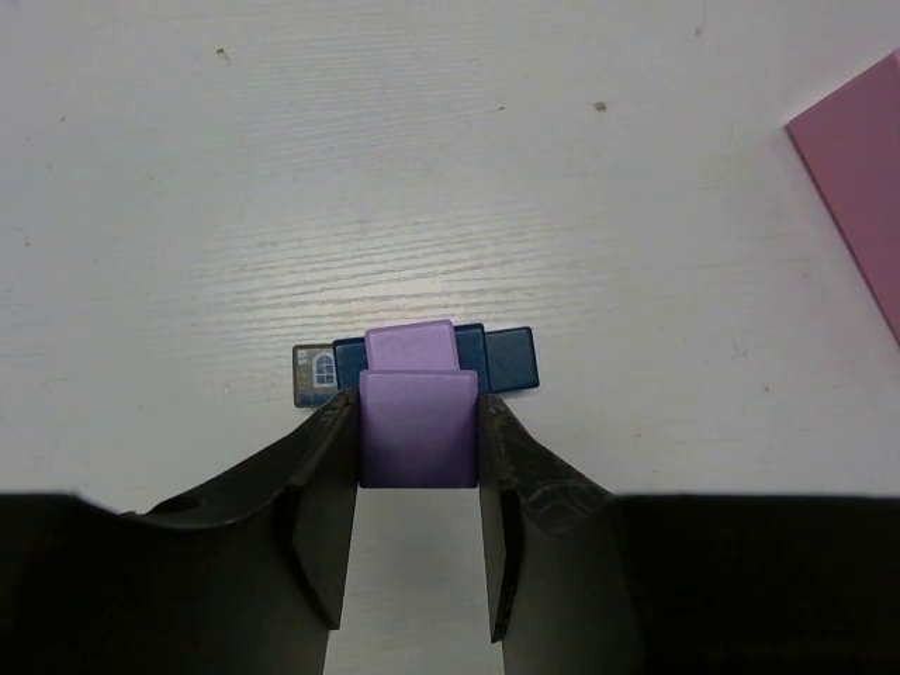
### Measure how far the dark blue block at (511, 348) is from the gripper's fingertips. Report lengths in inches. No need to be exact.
5 in

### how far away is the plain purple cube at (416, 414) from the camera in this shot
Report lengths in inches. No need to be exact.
6 in

